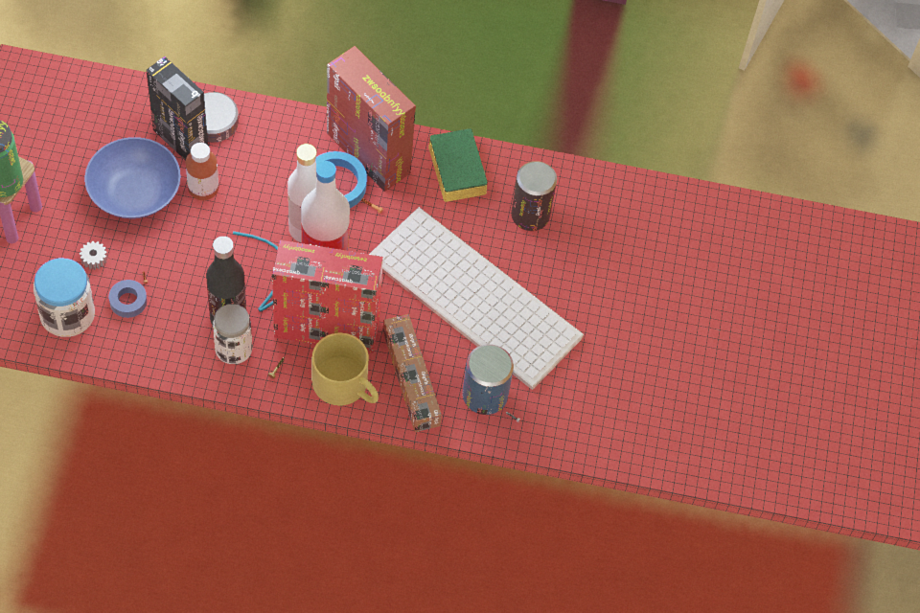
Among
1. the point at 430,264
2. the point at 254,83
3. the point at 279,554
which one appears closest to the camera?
the point at 430,264

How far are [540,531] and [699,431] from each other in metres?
0.68

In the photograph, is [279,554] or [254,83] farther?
[254,83]

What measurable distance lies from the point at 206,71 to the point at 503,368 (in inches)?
56.33

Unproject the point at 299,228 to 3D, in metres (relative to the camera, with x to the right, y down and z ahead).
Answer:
(-0.264, -0.128, 3.422)

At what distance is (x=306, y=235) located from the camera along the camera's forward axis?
3.30m

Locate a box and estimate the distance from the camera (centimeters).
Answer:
(370, 118), 338.1 centimeters

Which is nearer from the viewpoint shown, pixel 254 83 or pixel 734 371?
pixel 734 371

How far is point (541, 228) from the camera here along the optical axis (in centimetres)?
349.8

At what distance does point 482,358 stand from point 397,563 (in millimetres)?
769

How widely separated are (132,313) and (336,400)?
36.5 centimetres

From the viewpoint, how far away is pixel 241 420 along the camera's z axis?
4.01 metres

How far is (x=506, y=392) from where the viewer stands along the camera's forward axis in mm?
3285

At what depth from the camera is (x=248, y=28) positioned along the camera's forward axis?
4461mm

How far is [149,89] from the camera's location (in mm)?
3439

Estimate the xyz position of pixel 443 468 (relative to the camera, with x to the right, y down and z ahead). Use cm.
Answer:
(-3.2, 31.1, 399.2)

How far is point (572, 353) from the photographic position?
339.1 cm

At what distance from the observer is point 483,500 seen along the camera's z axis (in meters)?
3.96
